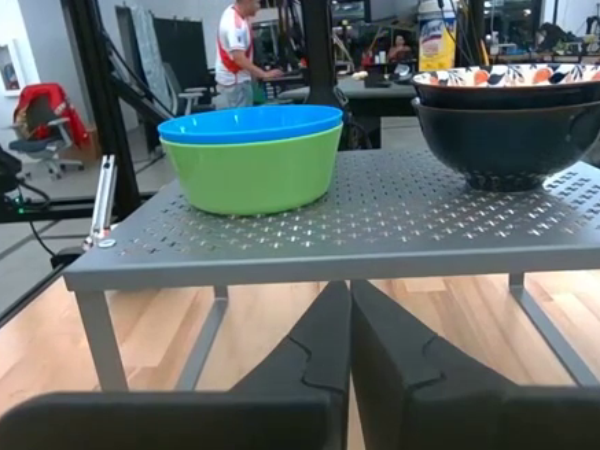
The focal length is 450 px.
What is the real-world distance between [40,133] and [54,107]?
1.025ft

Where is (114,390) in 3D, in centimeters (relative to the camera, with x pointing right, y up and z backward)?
(-10.2, -9.1, -24.8)

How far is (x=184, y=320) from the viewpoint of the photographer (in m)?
0.45

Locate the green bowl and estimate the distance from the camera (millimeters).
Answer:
(257, 165), 244 millimeters

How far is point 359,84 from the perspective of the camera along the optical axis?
112.3cm

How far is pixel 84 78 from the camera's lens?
28.12 inches

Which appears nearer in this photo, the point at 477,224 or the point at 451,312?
the point at 477,224

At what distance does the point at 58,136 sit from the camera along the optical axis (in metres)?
4.70

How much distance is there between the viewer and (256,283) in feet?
0.69

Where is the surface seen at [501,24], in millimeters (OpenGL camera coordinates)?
(2061, 2053, -4445)

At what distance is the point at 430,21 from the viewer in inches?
50.85

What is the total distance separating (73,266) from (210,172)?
8.5 cm

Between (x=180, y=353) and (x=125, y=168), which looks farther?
(x=125, y=168)

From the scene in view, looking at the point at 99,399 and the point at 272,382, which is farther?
the point at 272,382

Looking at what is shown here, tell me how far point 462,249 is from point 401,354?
0.15 m

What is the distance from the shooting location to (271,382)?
0.06m

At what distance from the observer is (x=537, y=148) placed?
22.8 cm

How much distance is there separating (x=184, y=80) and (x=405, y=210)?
4.79m
